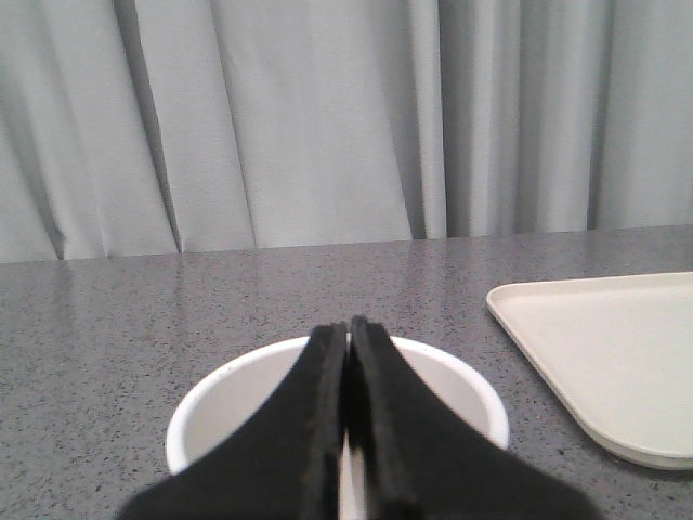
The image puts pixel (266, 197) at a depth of 0.63 m.
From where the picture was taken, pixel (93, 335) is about 0.42 m away.
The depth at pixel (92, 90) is 0.57 m.
